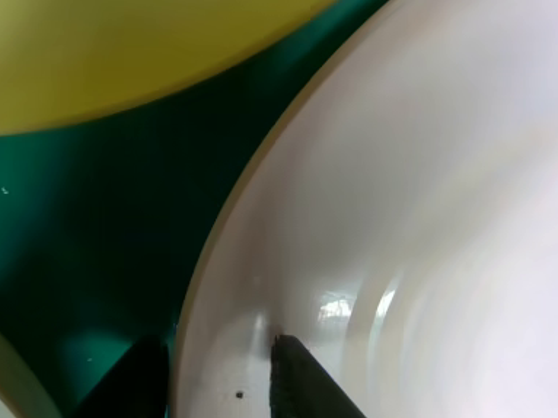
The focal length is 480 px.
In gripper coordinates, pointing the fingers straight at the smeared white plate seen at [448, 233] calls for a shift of 4.6 cm right and 2.4 cm up.
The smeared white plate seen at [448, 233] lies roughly 5.2 cm from the fingertips.
